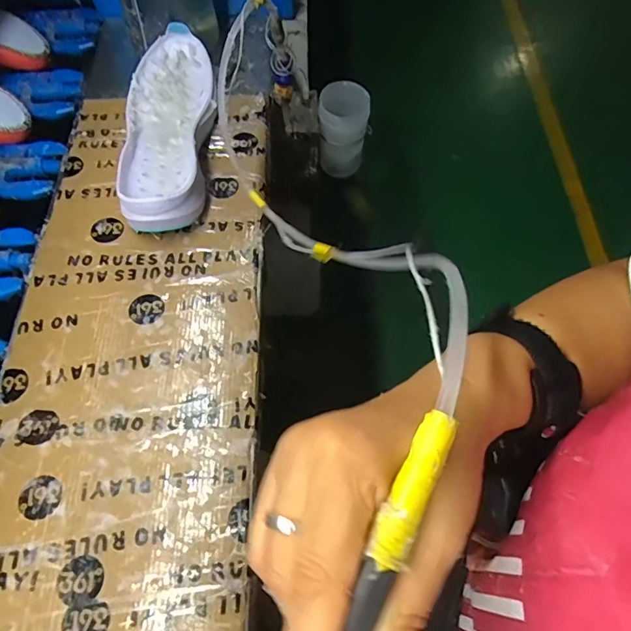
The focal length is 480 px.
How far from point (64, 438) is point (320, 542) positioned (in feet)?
1.15

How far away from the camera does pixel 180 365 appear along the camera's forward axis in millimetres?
443

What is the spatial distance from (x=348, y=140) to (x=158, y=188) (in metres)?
0.32

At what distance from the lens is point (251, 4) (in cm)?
47.5

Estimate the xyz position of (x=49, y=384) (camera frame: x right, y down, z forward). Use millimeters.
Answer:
(-242, 63, 434)

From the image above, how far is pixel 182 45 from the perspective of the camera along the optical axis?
58.7 centimetres

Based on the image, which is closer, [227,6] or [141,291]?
[141,291]

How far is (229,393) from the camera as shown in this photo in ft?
1.42

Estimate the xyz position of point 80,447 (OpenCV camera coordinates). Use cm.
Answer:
(-20.2, 11.4, 40.9)

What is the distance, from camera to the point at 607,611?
6.68 inches

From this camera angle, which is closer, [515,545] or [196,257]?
[515,545]

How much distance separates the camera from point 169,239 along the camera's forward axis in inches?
19.90

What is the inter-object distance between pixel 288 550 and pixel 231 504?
0.25 meters

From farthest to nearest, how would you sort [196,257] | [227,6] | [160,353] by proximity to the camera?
1. [227,6]
2. [196,257]
3. [160,353]

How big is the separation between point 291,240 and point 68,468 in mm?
277

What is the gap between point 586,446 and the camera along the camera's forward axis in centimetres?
20.8

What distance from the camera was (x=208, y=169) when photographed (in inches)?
21.87

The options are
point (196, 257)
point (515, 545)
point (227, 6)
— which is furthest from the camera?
point (227, 6)

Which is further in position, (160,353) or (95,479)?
(160,353)

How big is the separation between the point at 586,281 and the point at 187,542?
342mm

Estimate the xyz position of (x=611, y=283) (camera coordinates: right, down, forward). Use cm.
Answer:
(17.3, -1.9, 27.8)

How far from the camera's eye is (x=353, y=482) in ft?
0.49

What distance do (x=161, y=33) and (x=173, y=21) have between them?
22mm
